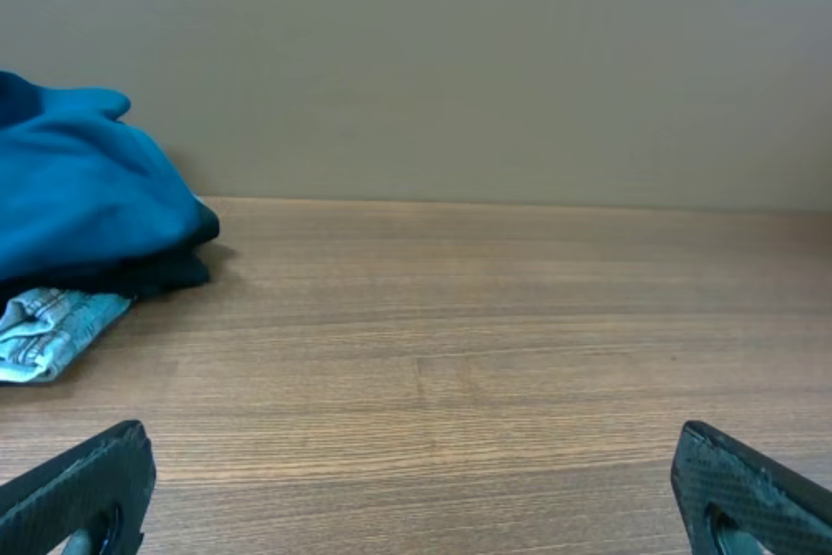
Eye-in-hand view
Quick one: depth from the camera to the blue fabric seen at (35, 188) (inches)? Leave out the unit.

14

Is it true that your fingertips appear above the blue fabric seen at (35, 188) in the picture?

no

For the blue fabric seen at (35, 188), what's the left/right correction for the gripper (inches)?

left by 10

